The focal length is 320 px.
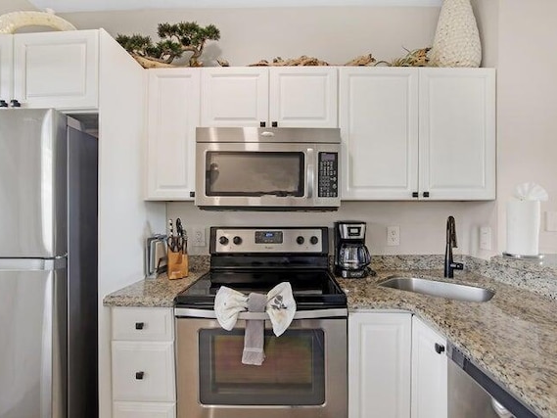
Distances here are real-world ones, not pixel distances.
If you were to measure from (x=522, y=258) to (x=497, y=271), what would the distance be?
0.58ft

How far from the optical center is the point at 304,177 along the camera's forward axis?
1790 millimetres

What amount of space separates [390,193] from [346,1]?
4.47 feet

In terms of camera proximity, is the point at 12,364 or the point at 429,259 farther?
the point at 429,259

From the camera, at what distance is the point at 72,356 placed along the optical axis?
1511 millimetres

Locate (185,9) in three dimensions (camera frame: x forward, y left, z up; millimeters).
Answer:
(2226, 648, 1395)

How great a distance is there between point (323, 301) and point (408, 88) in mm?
1337

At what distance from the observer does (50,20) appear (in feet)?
5.60

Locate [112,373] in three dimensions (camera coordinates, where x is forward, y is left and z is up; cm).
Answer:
(153, 79, -79)

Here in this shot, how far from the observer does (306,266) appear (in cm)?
202

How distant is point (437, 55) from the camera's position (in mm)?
1962

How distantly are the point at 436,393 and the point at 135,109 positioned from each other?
203 centimetres

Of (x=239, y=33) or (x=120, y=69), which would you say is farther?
(x=239, y=33)

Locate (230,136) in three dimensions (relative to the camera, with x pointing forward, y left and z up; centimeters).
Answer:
(180, 27, 41)

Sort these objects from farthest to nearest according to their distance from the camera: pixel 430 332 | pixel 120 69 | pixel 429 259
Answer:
1. pixel 429 259
2. pixel 120 69
3. pixel 430 332

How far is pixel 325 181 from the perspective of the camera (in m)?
1.79

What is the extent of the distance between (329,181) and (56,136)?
1.34 meters

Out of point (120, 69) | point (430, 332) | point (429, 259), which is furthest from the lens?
point (429, 259)

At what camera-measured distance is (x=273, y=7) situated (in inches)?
86.7

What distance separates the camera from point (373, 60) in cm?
197

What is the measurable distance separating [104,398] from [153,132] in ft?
4.67

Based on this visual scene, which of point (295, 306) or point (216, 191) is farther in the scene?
point (216, 191)

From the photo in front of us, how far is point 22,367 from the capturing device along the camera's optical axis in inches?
55.7
